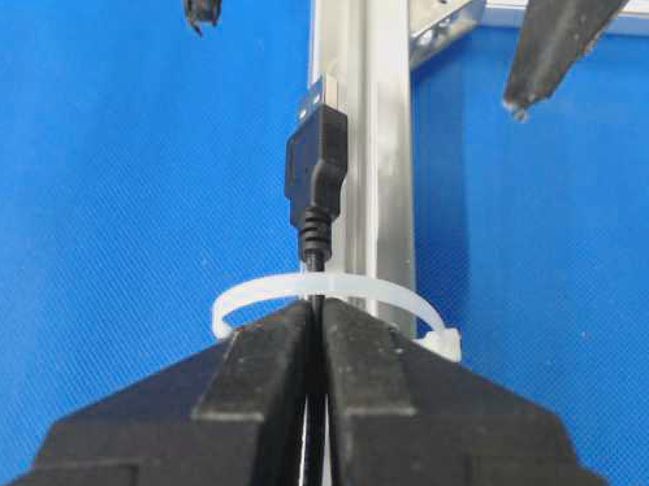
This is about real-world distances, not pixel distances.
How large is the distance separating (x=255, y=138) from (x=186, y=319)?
0.067m

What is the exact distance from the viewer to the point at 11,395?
0.741 ft

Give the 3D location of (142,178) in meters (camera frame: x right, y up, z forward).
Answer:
(-0.056, 0.020, 0.263)

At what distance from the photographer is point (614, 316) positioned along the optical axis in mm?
250

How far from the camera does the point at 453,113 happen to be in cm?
28.4

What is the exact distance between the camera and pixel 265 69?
0.288m

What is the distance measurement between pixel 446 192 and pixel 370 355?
156 millimetres

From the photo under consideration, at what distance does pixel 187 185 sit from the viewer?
0.263 metres

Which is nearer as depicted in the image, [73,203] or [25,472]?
[25,472]

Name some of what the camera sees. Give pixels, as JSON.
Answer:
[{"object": "wire", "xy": [311, 177]}]

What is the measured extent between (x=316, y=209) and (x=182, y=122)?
12.9cm

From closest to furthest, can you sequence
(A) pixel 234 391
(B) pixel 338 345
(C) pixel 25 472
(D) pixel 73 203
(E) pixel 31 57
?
(C) pixel 25 472, (A) pixel 234 391, (B) pixel 338 345, (D) pixel 73 203, (E) pixel 31 57

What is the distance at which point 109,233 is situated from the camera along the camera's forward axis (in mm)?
253

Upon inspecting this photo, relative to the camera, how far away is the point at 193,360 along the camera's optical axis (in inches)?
4.64

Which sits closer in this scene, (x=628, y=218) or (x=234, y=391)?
(x=234, y=391)

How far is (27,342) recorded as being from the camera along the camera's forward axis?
0.767 ft

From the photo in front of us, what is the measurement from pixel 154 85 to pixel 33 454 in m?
0.126

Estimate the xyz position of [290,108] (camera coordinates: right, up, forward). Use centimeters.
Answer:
(-1.1, 4.4, 28.0)
